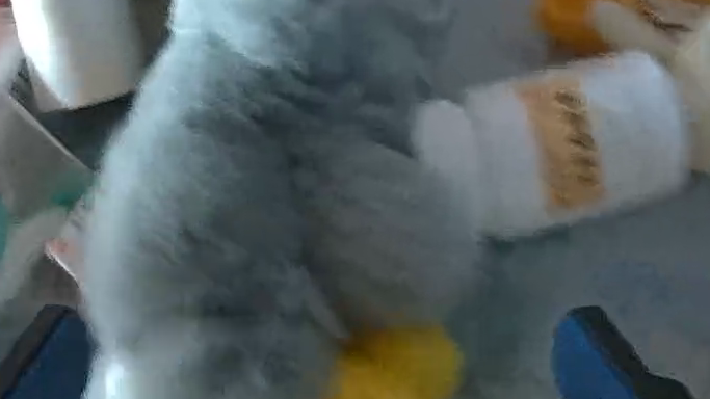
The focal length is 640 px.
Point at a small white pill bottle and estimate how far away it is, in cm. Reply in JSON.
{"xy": [573, 142], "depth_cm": 16.3}
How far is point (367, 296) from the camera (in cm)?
13.7
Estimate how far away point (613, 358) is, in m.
0.089
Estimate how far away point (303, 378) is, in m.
0.126
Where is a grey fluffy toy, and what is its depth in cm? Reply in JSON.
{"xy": [191, 316], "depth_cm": 12.5}
